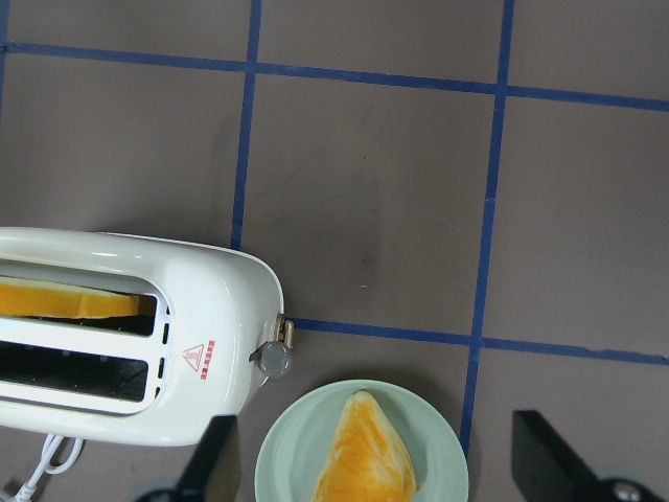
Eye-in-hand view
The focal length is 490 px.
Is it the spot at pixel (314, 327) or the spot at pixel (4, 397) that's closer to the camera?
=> The spot at pixel (4, 397).
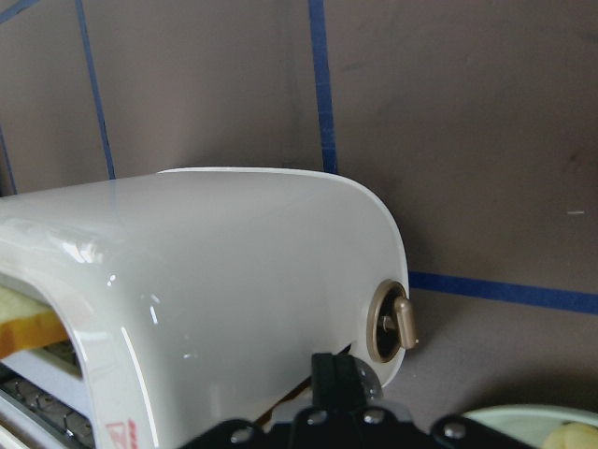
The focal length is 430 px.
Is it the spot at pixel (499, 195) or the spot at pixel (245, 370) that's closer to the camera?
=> The spot at pixel (245, 370).
